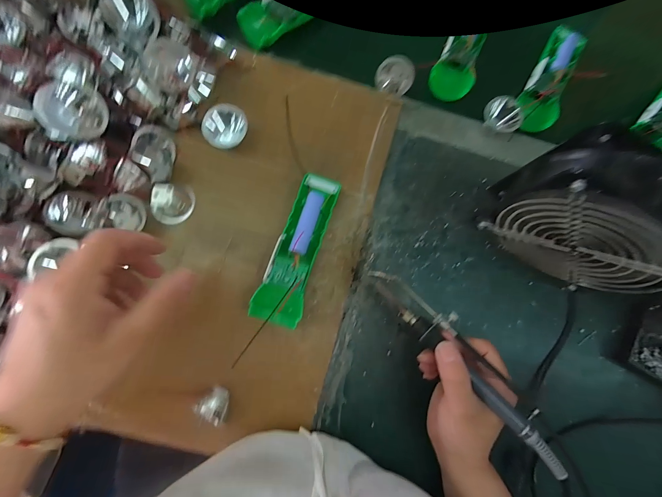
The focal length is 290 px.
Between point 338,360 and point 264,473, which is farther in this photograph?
point 338,360

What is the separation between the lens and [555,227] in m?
0.252

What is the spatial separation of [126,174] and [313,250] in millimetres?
200

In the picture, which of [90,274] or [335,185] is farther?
[335,185]

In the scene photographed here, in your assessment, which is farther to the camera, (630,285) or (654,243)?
(630,285)

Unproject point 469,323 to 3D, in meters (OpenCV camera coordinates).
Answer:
(0.155, 0.083, 0.323)

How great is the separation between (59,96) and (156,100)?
0.235ft

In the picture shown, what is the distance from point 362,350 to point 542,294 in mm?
213

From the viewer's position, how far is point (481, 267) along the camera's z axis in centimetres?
33.2

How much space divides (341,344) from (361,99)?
0.278 m

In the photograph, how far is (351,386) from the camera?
0.309m

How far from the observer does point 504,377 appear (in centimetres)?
24.0

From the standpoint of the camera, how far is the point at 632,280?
0.785ft

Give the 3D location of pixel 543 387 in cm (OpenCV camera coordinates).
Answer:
(23.0, 15.1, 31.3)

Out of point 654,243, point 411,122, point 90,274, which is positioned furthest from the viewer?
point 411,122

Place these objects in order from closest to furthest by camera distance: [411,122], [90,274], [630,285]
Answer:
[90,274] → [630,285] → [411,122]

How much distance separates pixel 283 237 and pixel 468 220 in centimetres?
21.2

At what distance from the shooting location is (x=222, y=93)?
33.2 cm

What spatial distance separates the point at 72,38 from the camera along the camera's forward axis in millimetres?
280

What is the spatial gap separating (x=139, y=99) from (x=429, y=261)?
0.339 m

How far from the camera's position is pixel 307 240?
0.297 metres

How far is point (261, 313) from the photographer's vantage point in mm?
282

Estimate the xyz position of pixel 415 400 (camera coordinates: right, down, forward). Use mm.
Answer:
(88, 158, 301)
